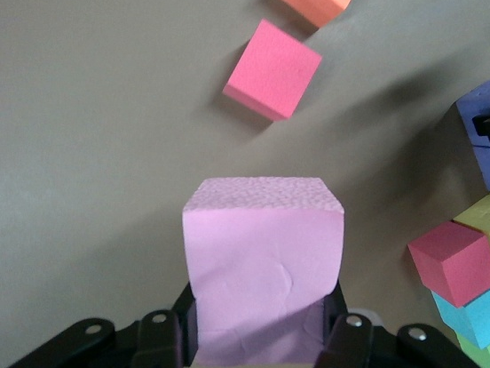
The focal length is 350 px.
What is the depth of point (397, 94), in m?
0.38
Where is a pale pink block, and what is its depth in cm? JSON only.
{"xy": [264, 264], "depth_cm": 12.6}
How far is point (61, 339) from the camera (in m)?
0.10
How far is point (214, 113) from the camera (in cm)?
33.4
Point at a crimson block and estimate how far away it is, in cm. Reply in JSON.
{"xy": [451, 259], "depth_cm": 35.2}
